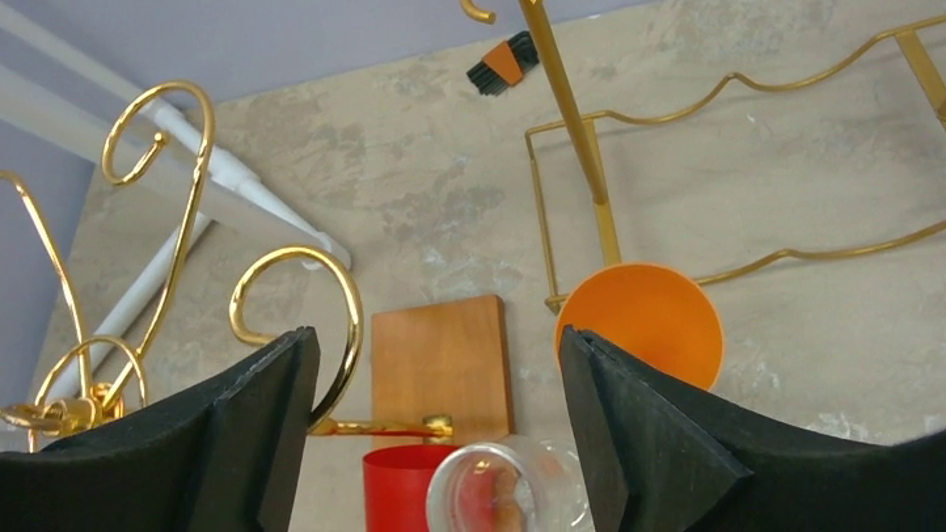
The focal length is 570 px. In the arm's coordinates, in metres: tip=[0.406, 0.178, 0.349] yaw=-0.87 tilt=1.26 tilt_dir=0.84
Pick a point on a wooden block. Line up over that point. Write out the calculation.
Wooden block: at (439, 342)
Going straight down, the gripper lands at: (618, 422)
Offset right in the image ≈ -0.137 m
Offset up in the image ≈ 0.069 m
Image right, in the arm's axes = (cos(yaw), sin(yaw)) = (cos(-0.87), sin(-0.87)) = (0.645, -0.764)
Image up, in the arm's axes = (-sin(yaw), cos(yaw)) = (0.764, 0.645)
Move = offset right × image right + offset up × image up = -0.137 × (0.645, -0.764) + 0.069 × (0.764, 0.645) = (-0.036, 0.149) m
Target = tip + move = (0.406, 0.178) + (-0.036, 0.149) = (0.370, 0.327) m
Distance to move = √((-0.036)² + 0.149²) = 0.153 m
Already lined up (within 0.02 m)? 0.153 ≥ 0.02, so no
